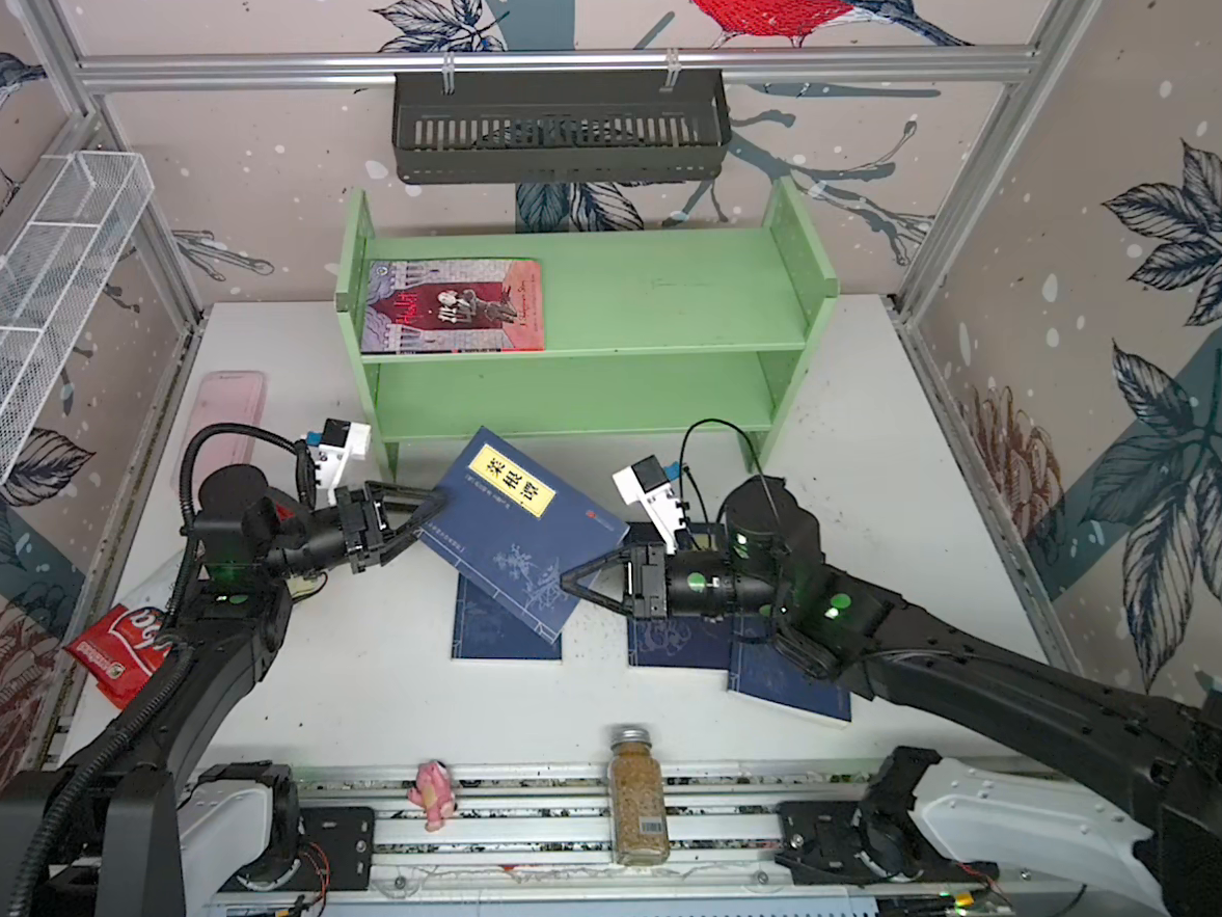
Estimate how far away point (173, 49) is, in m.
0.92
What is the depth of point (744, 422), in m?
0.94
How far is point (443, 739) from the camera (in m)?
0.81
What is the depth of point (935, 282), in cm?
119.9
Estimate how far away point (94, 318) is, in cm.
80.5
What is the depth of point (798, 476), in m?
1.03
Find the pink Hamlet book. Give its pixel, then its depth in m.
(408, 307), 0.838 m
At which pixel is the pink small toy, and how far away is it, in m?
(434, 792), 0.759 m
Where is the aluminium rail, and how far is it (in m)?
(513, 837), 0.763 m
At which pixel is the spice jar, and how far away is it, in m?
(637, 821), 0.714 m
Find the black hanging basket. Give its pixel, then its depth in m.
(480, 133), 1.073 m
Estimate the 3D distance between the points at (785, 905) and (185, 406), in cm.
95.3
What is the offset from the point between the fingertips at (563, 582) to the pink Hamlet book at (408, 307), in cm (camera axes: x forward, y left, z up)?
12.7, 16.3, 26.9
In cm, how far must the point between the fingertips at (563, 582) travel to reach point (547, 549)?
3.4
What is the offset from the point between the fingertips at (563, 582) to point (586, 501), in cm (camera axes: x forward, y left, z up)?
1.6, -2.3, 7.3
